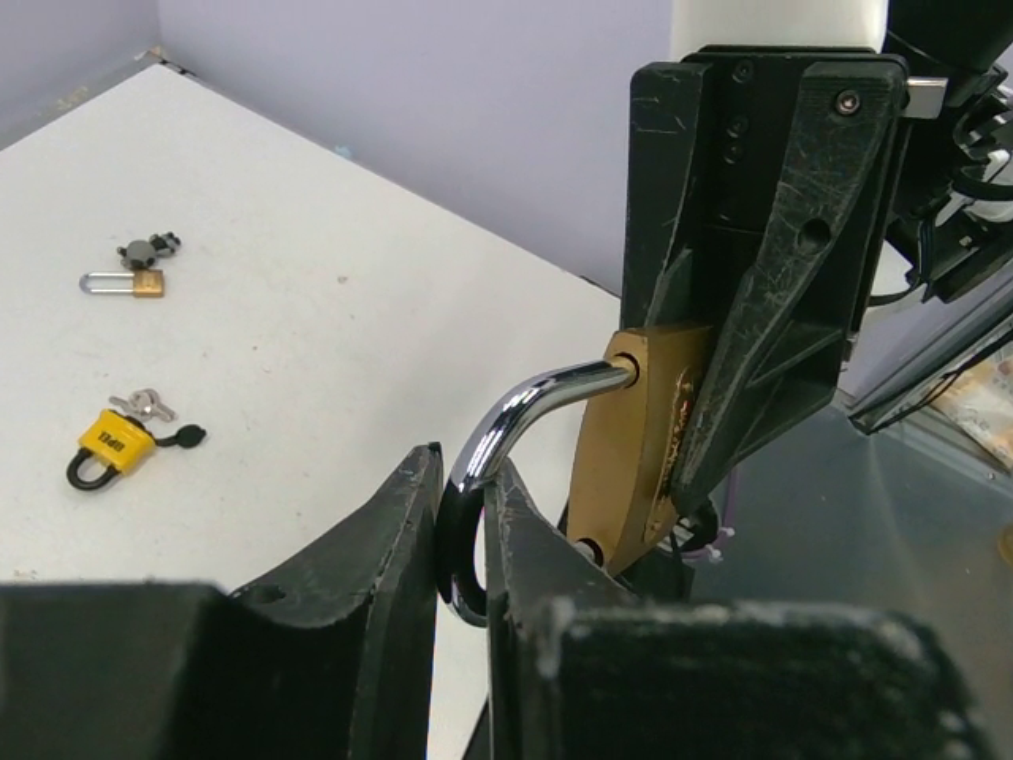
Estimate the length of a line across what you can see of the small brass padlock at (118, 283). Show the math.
Real size ≈ 7.6 cm
Edge pixels: (79, 283), (163, 283)
Size in the image = 163 - 79 = 84 px
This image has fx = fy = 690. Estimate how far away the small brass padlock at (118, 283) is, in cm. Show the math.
Depth = focal length · real size / size in the image = 690 · 7.6 / 84 = 62.4 cm
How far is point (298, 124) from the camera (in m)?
0.914
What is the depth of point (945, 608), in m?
0.710
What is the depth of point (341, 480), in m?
0.612
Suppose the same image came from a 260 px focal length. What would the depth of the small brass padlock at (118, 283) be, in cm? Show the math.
Depth = focal length · real size / size in the image = 260 · 7.6 / 84 = 23.5 cm
